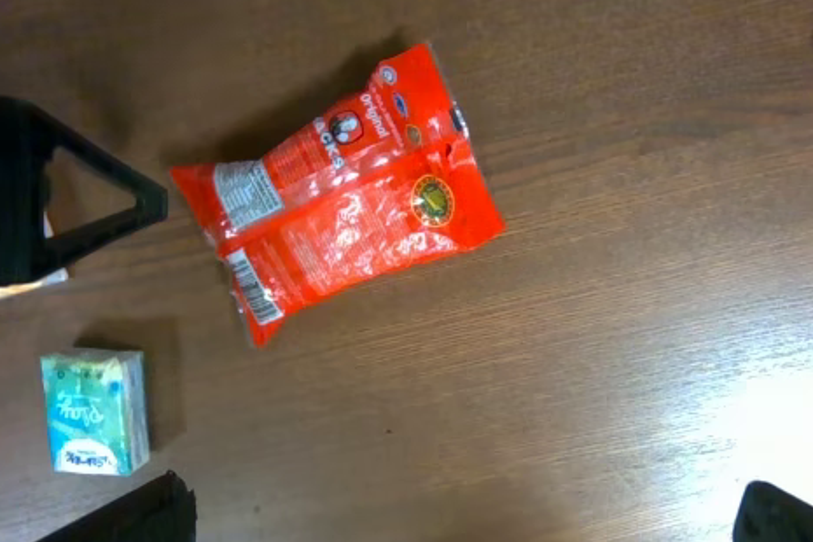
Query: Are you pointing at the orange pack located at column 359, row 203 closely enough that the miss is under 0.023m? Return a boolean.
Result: False
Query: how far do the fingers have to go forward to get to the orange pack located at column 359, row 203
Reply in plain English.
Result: Only counting the approach direction, the orange pack located at column 359, row 203 is forward of the fingertip plane by 9.0in.
